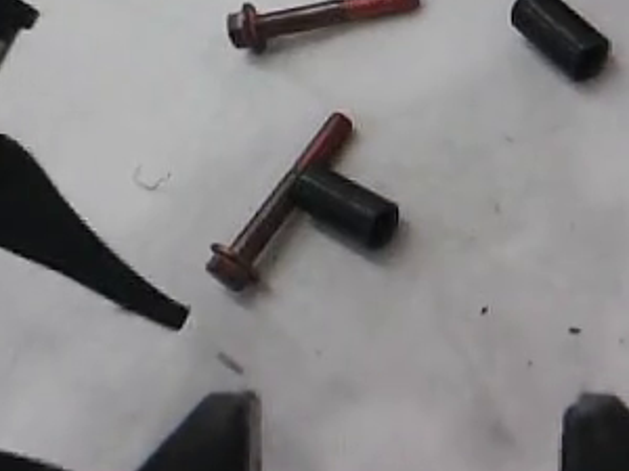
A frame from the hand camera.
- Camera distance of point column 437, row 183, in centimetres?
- Approx. 35.2cm.
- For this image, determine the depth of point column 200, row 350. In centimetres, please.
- Approx. 36.1cm.
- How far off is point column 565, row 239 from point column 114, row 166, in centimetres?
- Approx. 18.3cm.
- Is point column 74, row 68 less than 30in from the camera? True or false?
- True.
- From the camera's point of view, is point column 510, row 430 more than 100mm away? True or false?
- True.
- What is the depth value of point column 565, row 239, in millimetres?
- Approx. 325mm.
